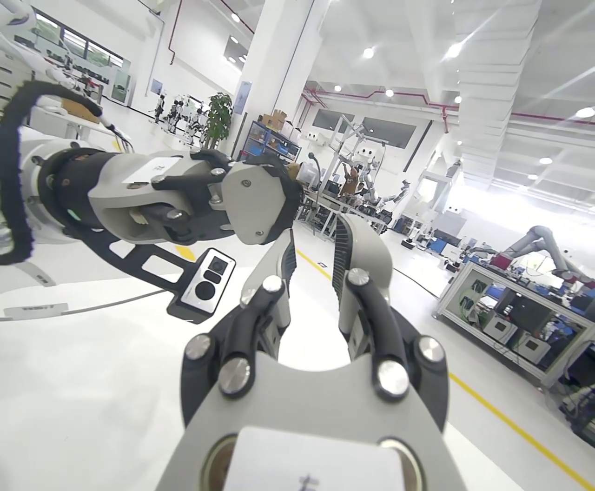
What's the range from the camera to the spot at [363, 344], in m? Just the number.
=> 0.07
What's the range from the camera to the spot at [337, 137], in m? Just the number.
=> 4.66
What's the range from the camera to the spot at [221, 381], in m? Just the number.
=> 0.06
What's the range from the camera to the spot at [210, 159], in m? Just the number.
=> 0.15
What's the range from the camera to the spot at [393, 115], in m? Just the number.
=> 6.66
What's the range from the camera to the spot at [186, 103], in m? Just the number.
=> 5.96
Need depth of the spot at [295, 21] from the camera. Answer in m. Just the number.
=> 4.43
